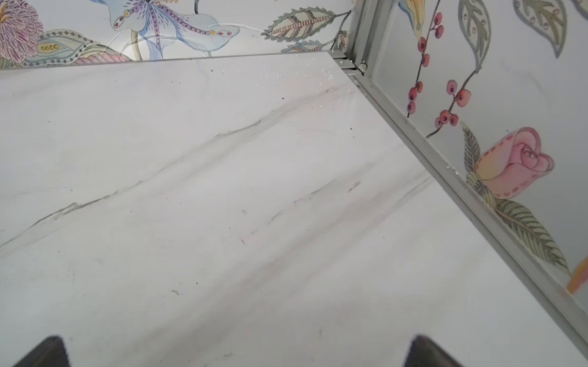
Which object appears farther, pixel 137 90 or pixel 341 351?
pixel 137 90

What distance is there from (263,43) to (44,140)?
0.312 metres

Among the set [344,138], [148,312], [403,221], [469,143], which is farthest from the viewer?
[469,143]

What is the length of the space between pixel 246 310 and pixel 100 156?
175mm

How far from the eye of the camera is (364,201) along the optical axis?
0.281 metres

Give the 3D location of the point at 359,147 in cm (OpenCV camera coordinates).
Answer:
(5.6, -3.2, 32.7)

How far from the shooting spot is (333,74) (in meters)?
0.420

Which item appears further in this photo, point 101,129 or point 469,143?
point 469,143

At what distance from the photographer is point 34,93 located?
0.315 m

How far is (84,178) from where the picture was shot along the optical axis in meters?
0.250

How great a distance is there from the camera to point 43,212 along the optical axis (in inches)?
8.78

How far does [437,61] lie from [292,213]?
0.854 ft

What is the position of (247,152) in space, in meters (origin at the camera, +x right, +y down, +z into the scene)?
(-0.042, -0.027, 0.302)

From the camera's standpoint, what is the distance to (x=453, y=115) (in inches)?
15.64

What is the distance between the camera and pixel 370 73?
514 mm

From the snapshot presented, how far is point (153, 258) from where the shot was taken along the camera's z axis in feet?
0.707

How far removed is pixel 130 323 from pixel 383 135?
0.263 metres

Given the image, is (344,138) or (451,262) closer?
(451,262)

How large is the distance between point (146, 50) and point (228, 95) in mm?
166

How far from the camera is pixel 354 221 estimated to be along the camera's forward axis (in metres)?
0.265

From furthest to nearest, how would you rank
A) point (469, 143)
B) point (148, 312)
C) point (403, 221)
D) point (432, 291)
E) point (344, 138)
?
point (469, 143), point (344, 138), point (403, 221), point (432, 291), point (148, 312)

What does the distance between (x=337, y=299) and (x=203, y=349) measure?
8.3cm

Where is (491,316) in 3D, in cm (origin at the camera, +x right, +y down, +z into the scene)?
(11.2, 7.1, 23.2)
